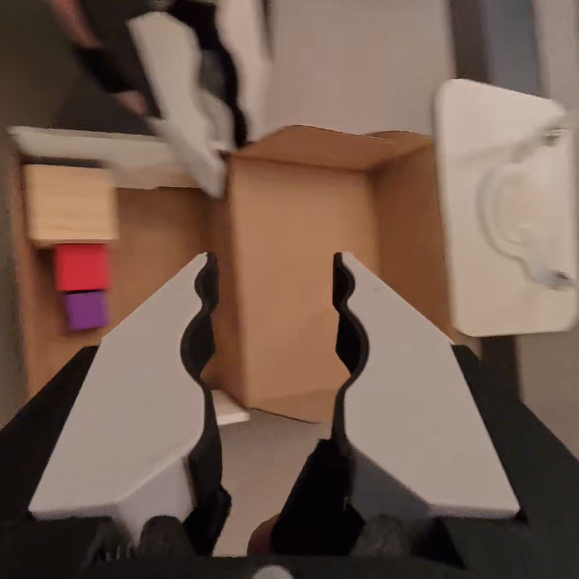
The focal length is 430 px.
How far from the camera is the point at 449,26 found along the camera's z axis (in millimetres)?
390

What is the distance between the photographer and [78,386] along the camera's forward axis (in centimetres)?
8.0

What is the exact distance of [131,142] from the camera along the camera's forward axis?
8.79 inches

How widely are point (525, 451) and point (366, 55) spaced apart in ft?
1.160

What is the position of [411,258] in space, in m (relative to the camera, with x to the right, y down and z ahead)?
(0.073, -0.019, 0.265)

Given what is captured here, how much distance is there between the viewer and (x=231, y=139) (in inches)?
9.70

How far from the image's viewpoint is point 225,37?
0.205 m

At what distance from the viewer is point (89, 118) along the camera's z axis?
0.262m

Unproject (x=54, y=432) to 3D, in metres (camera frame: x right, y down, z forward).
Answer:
(-0.041, 0.024, 0.071)

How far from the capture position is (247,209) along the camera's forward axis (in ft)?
0.805

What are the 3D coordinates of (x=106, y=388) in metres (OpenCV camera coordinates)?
(-0.035, 0.019, 0.080)

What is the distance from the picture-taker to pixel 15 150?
207 mm

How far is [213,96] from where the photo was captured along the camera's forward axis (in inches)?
9.86
